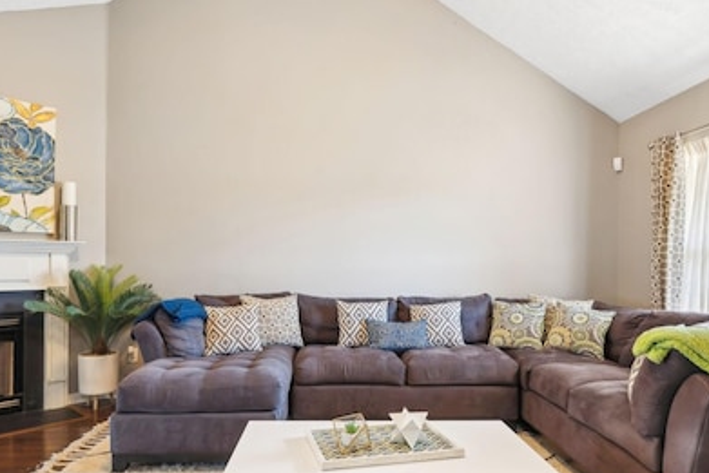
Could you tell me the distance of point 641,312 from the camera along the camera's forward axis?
3.39m

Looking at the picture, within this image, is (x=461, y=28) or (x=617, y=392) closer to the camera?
(x=617, y=392)

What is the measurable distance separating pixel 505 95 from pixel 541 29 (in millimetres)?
594

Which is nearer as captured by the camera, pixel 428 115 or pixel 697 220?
pixel 697 220

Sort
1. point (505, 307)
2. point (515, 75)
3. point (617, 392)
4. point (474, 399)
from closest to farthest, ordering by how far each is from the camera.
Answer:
1. point (617, 392)
2. point (474, 399)
3. point (505, 307)
4. point (515, 75)

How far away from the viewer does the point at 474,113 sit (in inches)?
176

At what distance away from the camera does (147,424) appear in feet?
8.32

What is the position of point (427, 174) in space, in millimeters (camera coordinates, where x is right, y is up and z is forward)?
(605, 506, 4397)

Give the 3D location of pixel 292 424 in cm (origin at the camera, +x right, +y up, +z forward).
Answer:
(-26, -80, 213)

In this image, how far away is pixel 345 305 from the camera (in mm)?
3811

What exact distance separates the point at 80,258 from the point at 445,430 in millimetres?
3205

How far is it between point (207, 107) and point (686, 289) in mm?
3869

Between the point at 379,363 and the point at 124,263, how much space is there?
2.29 m

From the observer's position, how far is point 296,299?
387cm

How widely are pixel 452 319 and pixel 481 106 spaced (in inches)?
74.5

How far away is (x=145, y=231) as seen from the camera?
4130 mm

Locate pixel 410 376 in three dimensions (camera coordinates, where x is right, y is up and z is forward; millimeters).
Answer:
(346, -876, 3161)

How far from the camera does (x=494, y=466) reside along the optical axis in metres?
1.64

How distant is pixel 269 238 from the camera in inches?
167

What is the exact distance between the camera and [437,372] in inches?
124

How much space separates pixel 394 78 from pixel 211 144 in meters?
1.62

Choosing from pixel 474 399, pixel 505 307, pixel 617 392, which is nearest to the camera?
pixel 617 392

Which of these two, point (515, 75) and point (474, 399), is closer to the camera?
point (474, 399)
